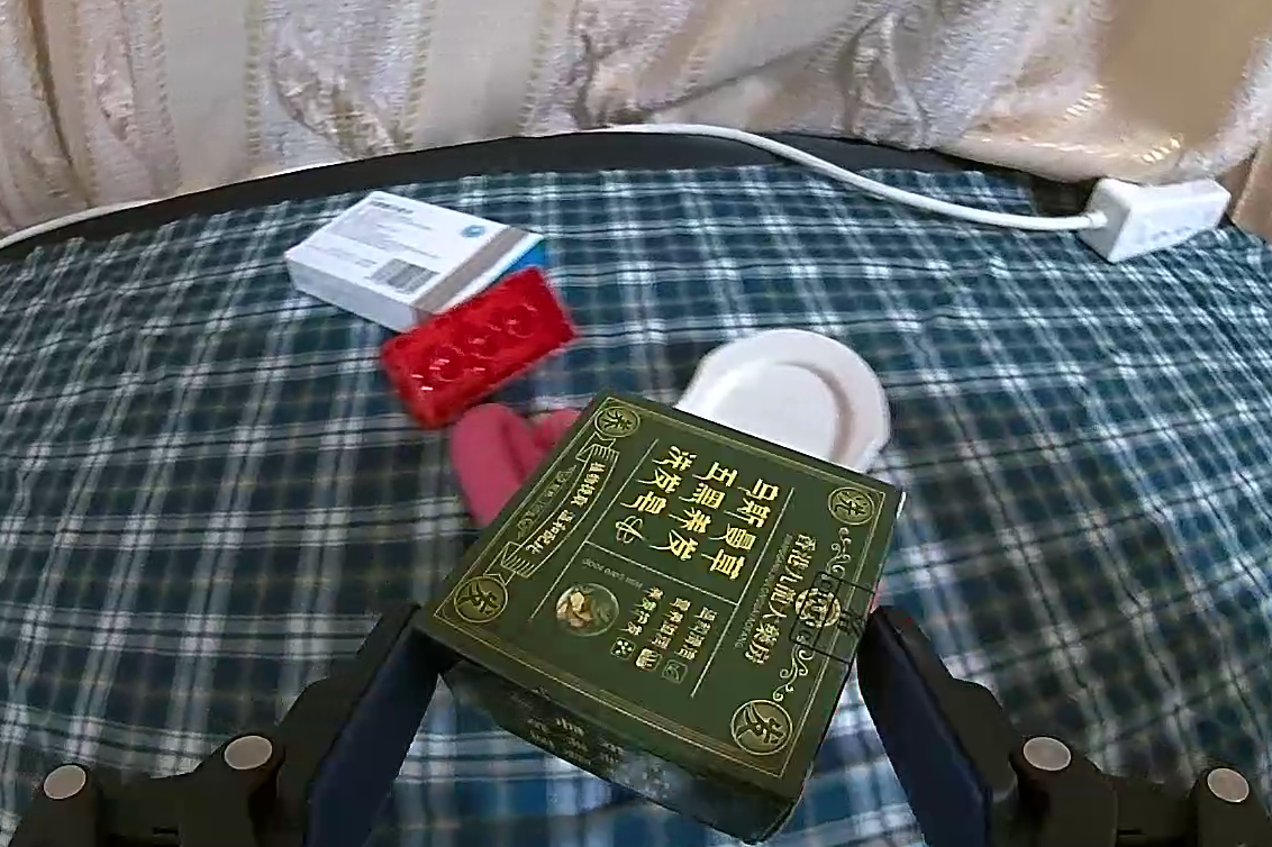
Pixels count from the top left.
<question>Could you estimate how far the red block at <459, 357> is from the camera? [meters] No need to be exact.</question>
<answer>Around 0.22m.</answer>
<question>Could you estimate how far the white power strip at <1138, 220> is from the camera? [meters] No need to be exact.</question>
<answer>Around 0.32m.</answer>
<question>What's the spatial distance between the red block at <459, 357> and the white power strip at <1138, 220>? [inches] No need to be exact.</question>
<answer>Around 15in.</answer>
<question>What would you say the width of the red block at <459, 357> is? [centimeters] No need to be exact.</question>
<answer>Around 3cm.</answer>
